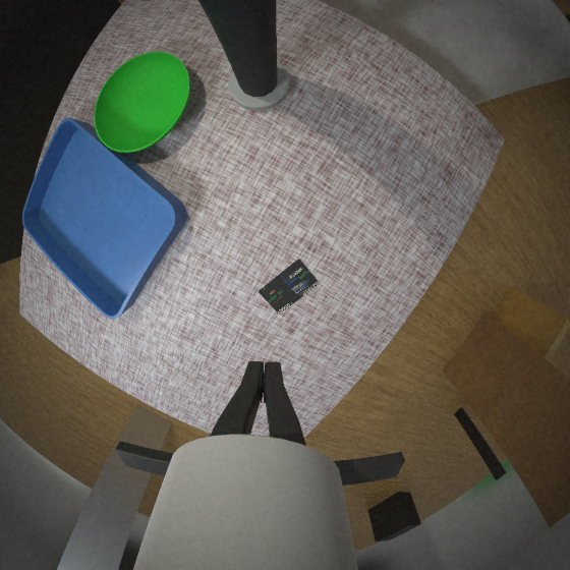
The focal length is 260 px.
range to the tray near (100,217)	0.36 meters
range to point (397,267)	0.41 meters
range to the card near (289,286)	0.41 meters
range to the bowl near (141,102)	0.30 meters
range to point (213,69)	0.30 meters
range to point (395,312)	0.44 meters
